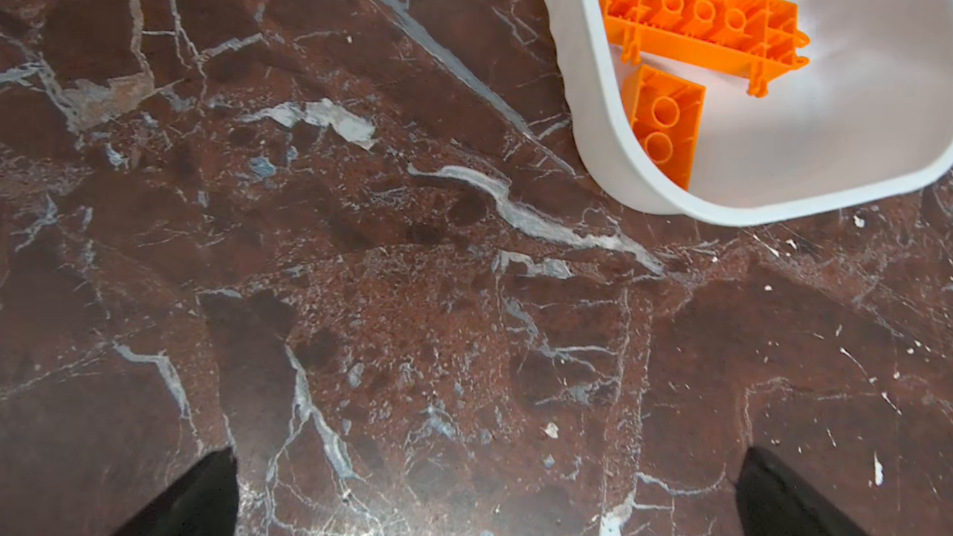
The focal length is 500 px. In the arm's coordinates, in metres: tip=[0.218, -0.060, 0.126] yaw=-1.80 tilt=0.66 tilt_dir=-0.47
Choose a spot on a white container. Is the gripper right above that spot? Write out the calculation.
White container: at (857, 131)
Where the gripper would land: (428, 378)
Offset right in the picture ≈ 0.202 m
Offset up in the picture ≈ 0.104 m
Picture right, in the arm's axes = (cos(yaw), sin(yaw)) = (cos(-1.80), sin(-1.80)) = (-0.227, -0.974)
Picture up, in the arm's axes = (-sin(yaw), cos(yaw)) = (0.974, -0.227)
Move = offset right × picture right + offset up × picture up = 0.202 × (-0.227, -0.974) + 0.104 × (0.974, -0.227) = (0.055, -0.220) m
Goal = tip + move = (0.218, -0.060) + (0.055, -0.220) = (0.273, -0.280) m
Distance to move = √(0.055² + (-0.220)²) = 0.227 m
Lined up (within 0.02 m)? 0.227 ≥ 0.02, so no
